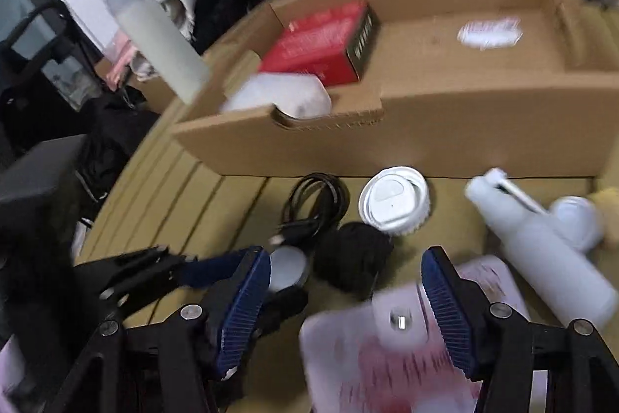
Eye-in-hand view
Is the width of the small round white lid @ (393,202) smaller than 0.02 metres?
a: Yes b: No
b
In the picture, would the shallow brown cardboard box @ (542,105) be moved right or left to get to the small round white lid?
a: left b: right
a
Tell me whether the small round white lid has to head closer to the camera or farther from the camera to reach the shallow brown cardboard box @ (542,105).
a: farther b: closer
b
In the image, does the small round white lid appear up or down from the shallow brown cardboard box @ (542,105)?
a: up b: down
b
